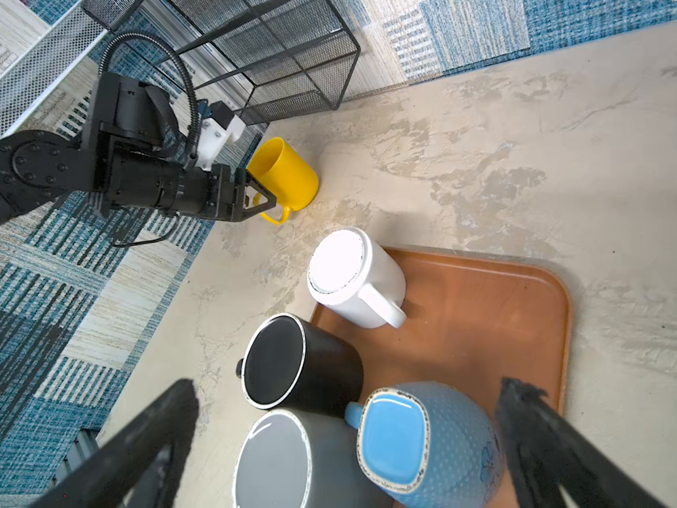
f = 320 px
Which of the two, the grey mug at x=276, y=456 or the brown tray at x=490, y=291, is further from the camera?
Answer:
The brown tray
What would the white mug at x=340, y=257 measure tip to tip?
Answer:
Roughly 110 mm
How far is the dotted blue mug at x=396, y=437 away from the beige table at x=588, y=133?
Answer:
Roughly 334 mm
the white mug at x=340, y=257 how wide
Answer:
Roughly 77 mm
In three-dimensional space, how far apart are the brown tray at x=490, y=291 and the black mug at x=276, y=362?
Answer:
Roughly 211 mm
